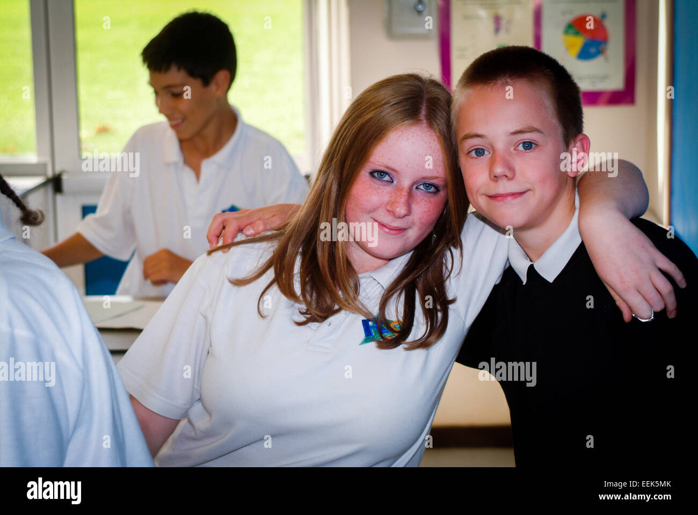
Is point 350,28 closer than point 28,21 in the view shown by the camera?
No

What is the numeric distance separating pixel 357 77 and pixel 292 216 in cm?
101

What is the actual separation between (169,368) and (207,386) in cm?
6

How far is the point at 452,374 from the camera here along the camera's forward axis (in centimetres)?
127

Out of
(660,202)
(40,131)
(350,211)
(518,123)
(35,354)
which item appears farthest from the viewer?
(40,131)

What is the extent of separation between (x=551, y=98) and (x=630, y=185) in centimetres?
18

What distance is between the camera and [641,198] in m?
0.82

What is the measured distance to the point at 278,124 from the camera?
2223mm

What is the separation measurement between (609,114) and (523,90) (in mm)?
668

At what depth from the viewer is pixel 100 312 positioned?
132cm

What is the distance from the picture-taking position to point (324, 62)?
2020 millimetres

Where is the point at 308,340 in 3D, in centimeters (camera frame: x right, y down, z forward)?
(-6, 12, 82)

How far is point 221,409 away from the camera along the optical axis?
819mm

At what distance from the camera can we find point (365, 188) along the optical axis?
84 cm

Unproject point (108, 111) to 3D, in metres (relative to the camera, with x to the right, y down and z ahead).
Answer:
(-0.81, -0.49, 1.98)

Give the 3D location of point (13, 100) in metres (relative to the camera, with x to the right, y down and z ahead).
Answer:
(-0.70, -0.33, 1.23)

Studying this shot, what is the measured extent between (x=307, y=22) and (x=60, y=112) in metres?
1.01

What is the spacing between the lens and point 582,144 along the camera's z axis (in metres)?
0.80

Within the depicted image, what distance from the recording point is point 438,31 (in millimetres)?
1661

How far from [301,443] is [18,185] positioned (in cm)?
116

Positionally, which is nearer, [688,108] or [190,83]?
[688,108]

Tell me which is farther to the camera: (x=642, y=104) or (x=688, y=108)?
(x=642, y=104)

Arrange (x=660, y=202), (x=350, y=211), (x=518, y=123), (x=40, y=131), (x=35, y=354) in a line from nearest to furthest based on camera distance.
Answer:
(x=35, y=354), (x=518, y=123), (x=350, y=211), (x=660, y=202), (x=40, y=131)
